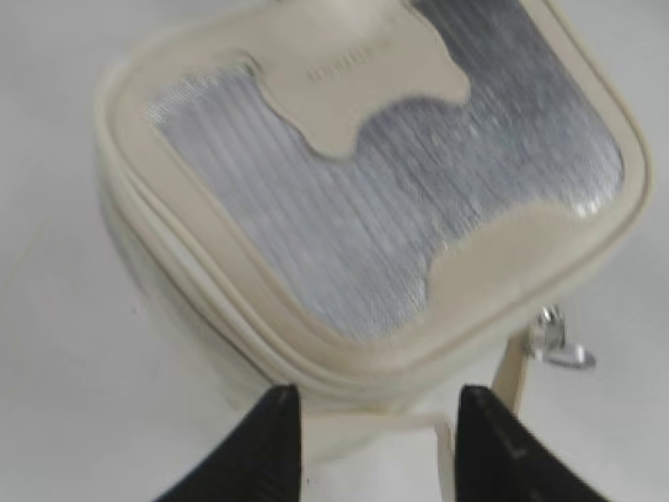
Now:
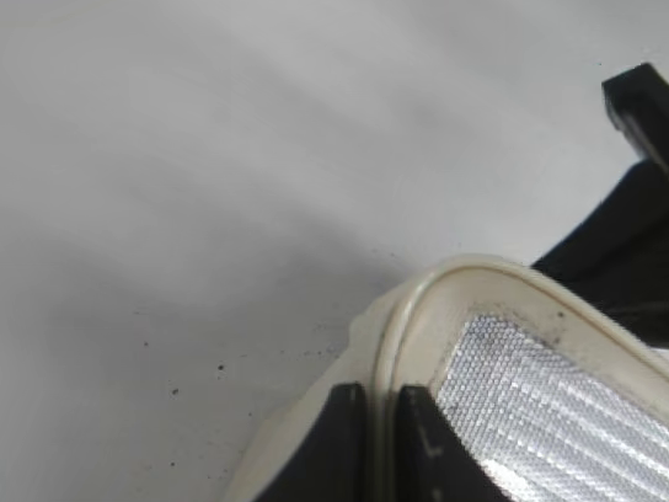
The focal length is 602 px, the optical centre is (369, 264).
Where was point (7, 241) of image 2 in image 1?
out of view
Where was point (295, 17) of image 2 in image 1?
out of view
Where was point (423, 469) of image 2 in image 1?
on the gripper
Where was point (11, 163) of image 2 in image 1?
out of view
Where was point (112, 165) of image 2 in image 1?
out of view
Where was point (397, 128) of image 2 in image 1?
out of view
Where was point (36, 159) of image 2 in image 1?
out of view
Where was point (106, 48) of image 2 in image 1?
out of view
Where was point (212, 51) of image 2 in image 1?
out of view
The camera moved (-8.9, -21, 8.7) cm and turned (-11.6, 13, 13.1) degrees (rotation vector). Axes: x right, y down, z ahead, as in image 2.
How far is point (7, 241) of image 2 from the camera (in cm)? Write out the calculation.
Match in image 1: out of view, so can't triangulate
Depth by eye ≈ 21.5 cm
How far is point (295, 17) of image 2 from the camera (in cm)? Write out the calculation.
Match in image 1: out of view, so can't triangulate
Depth by eye ≈ 27.6 cm
